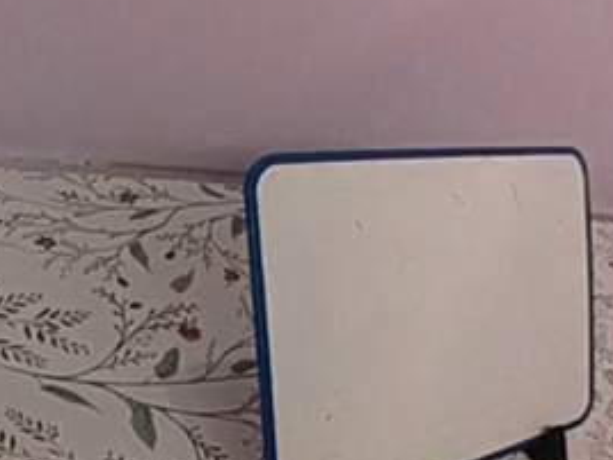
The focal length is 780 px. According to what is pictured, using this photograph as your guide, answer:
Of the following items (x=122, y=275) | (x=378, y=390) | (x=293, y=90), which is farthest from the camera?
(x=293, y=90)

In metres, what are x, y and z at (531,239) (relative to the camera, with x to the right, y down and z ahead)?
(0.157, 0.005, 0.528)

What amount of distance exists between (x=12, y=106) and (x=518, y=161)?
0.389 m

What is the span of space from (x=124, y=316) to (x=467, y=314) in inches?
9.06

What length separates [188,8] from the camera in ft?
1.933

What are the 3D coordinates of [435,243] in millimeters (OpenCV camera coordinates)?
(79, 8, 476)

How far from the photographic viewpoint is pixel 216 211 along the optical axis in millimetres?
648

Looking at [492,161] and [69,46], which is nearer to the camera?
[492,161]

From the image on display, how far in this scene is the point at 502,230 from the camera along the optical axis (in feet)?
1.677

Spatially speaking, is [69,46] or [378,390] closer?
[378,390]

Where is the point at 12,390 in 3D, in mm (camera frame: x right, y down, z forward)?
(-177, 97, 442)

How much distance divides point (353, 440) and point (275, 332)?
0.085m

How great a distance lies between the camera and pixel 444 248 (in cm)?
48.0

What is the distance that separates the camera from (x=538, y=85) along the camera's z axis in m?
0.765

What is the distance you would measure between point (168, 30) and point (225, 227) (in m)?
0.166

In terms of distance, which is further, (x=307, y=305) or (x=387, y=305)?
(x=387, y=305)

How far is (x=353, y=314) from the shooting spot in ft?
1.449

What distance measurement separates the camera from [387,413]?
1.497 ft

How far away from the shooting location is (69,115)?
617mm

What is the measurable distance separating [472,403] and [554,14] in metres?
0.405

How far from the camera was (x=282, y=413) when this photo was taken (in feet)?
1.364

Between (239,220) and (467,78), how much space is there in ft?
0.867

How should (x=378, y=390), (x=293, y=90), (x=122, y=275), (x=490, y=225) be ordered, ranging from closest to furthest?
(x=378, y=390) < (x=490, y=225) < (x=122, y=275) < (x=293, y=90)
